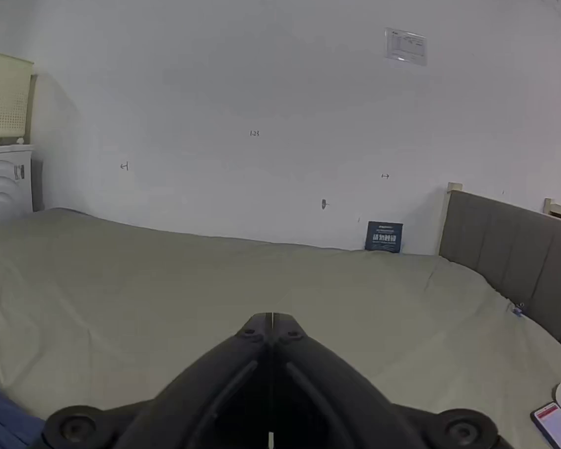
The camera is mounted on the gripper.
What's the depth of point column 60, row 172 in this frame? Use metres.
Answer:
1.231 m
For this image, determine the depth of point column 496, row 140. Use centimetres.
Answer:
113.7 cm
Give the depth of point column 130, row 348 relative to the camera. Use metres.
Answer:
0.457 m
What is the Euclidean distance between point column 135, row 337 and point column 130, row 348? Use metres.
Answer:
0.033 m
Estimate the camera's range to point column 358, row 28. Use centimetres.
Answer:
103.7 cm
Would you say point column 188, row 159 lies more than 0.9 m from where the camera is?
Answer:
yes
